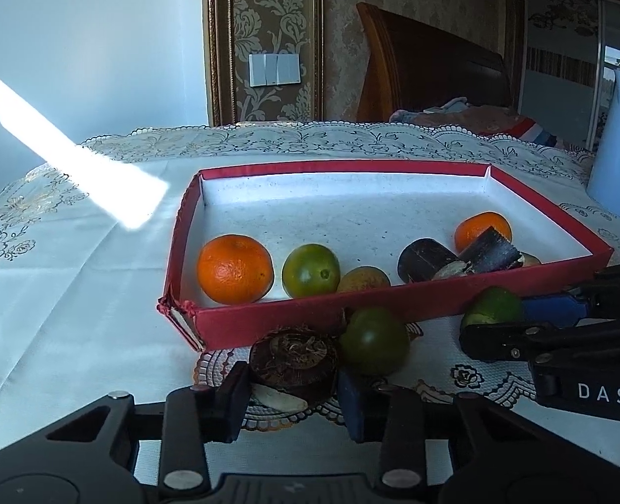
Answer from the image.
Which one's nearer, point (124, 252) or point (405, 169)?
point (124, 252)
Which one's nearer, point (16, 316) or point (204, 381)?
point (204, 381)
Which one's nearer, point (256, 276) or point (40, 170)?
point (256, 276)
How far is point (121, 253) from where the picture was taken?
26 centimetres
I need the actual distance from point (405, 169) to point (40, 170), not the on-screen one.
55 centimetres
